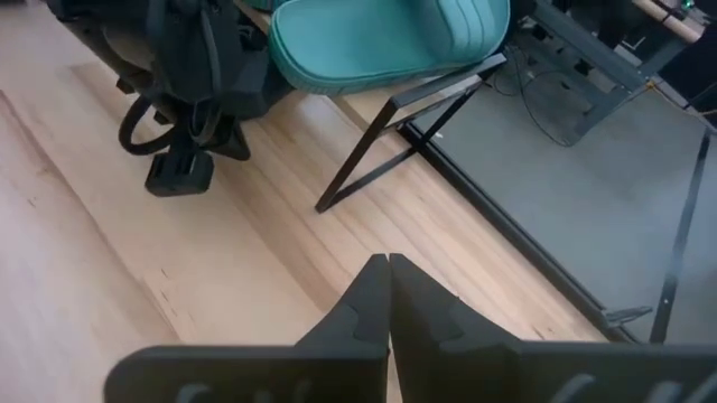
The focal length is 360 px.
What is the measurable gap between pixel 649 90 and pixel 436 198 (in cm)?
439.6

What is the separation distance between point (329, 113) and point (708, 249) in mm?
2990

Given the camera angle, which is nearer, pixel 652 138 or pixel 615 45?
pixel 615 45

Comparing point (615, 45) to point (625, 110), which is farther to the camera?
point (625, 110)

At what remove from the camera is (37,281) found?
0.28 metres

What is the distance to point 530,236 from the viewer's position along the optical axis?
496 mm

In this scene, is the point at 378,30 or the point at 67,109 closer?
the point at 378,30

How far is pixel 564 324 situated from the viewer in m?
0.45

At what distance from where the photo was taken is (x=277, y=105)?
1.596ft

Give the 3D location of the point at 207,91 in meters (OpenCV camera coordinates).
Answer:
(-0.098, -0.074, 0.240)

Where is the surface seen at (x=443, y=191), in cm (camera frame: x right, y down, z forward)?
(12.2, -1.4, 50.6)

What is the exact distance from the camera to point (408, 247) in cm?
43.1

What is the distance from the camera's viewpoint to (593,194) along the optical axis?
7.311ft

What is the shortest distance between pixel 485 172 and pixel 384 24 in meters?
1.78

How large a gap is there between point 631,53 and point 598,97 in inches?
18.77

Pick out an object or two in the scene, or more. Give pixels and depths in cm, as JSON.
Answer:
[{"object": "teal slide", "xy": [385, 40], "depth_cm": 31.8}]

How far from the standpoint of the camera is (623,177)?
2480mm

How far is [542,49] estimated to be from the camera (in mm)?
2661
